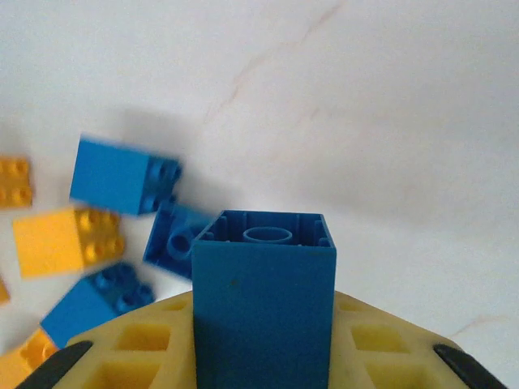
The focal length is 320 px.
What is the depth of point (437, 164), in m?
0.150
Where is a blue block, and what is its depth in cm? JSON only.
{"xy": [263, 265], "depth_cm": 6.7}
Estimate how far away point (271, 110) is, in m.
0.166
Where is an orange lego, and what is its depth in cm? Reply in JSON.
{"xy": [69, 239], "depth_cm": 15.7}
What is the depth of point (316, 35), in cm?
16.0
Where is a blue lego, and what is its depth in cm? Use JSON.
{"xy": [119, 178], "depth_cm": 15.0}
